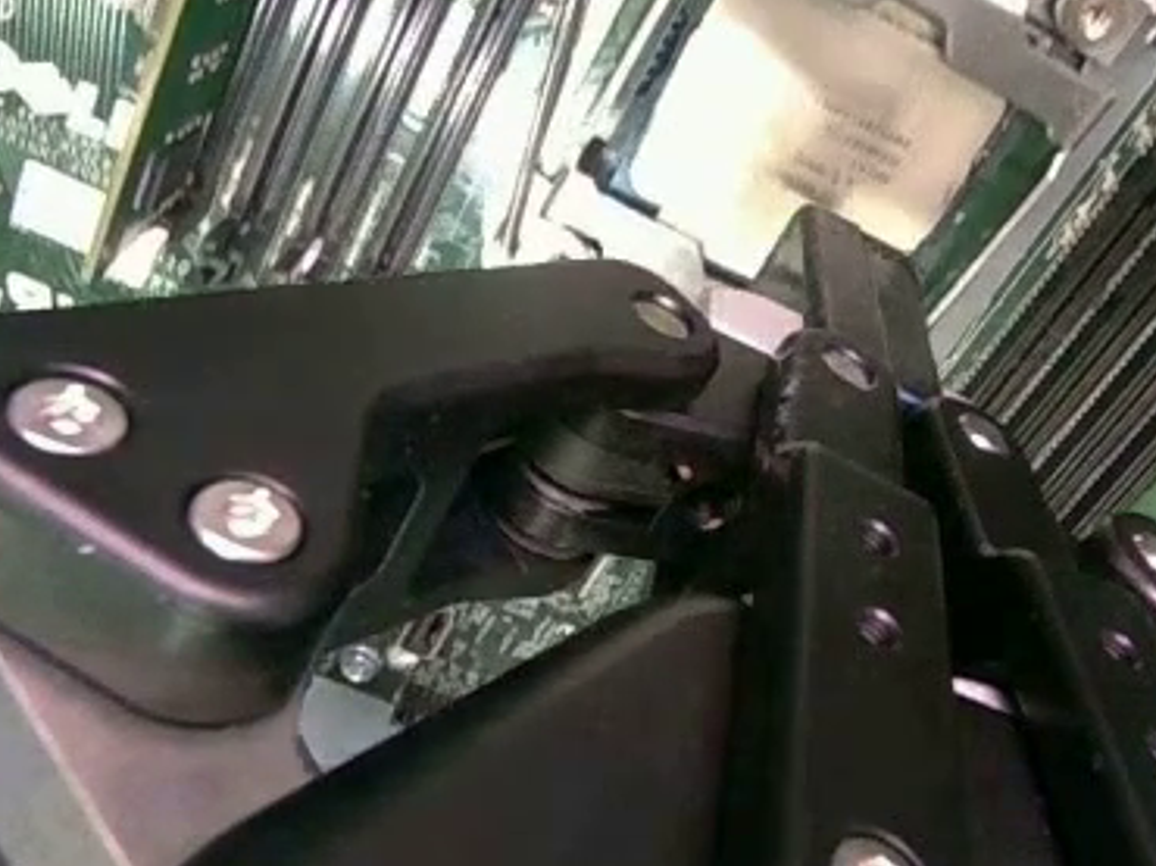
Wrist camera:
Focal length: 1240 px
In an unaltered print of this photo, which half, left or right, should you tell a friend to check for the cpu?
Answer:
right
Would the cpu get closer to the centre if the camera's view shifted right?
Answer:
yes
